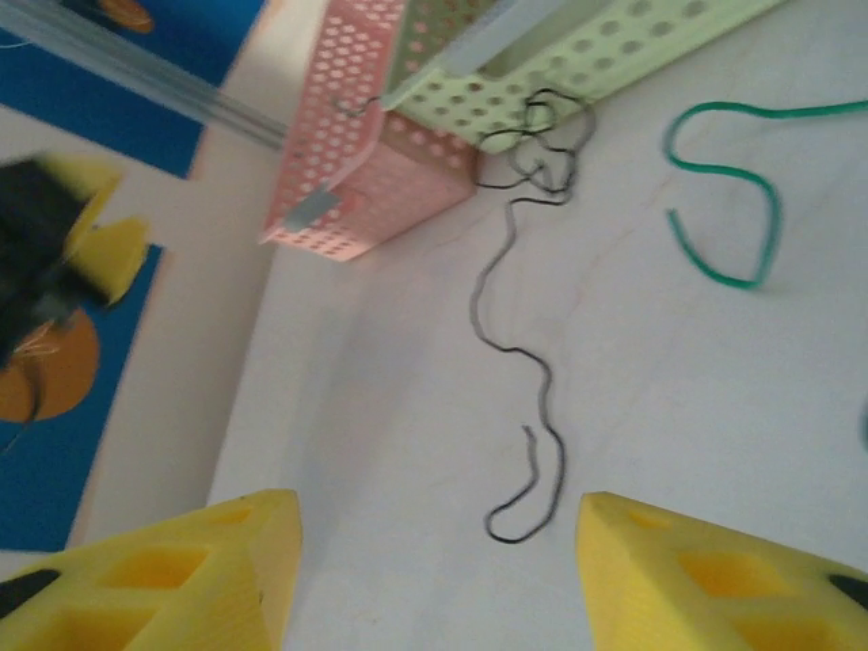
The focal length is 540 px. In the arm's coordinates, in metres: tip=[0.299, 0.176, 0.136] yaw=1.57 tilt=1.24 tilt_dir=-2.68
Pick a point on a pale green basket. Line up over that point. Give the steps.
Pale green basket: pixel (468, 57)
Spot straight below the gripper: (768, 570)
Error right in the image ≈ -0.030 m
Error up in the image ≈ 0.211 m
Image right, in the arm's axes = (cos(yaw), sin(yaw)) = (cos(1.57), sin(1.57)) = (0.001, 1.000)
Image up, in the arm's axes = (-sin(yaw), cos(yaw)) = (-1.000, 0.001)
Move = error right · image right + error up · image up = -0.030 · (0.001, 1.000) + 0.211 · (-1.000, 0.001) = (-0.211, -0.030) m
New position = tip + move = (0.299, 0.176) + (-0.211, -0.030) = (0.088, 0.146) m
Distance to move = √((-0.211)² + (-0.030)²) = 0.213 m
Already lined up (within 0.02 m)? 0.213 ≥ 0.02, so no
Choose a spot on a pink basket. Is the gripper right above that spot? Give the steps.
Pink basket: pixel (362, 176)
Spot straight below the gripper: (768, 570)
Error right in the image ≈ -0.143 m
Error up in the image ≈ 0.235 m
Image right, in the arm's axes = (cos(yaw), sin(yaw)) = (cos(1.57), sin(1.57)) = (0.001, 1.000)
Image up, in the arm's axes = (-sin(yaw), cos(yaw)) = (-1.000, 0.001)
Move = error right · image right + error up · image up = -0.143 · (0.001, 1.000) + 0.235 · (-1.000, 0.001) = (-0.235, -0.143) m
New position = tip + move = (0.299, 0.176) + (-0.235, -0.143) = (0.064, 0.033) m
Distance to move = √((-0.235)² + (-0.143)²) = 0.275 m
Lined up (within 0.02 m)? 0.275 ≥ 0.02, so no
